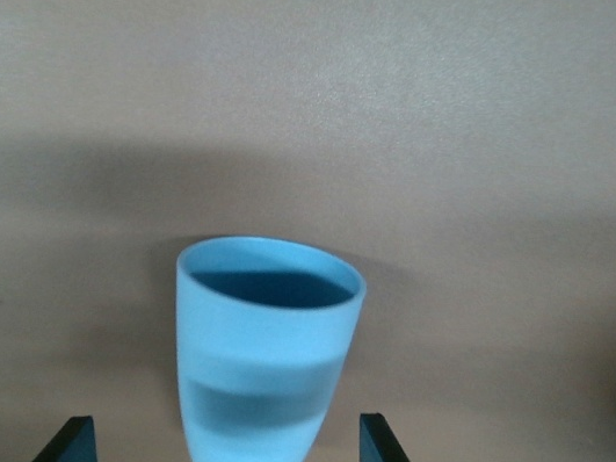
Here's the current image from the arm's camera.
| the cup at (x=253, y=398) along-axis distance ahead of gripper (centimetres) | 1.7 |
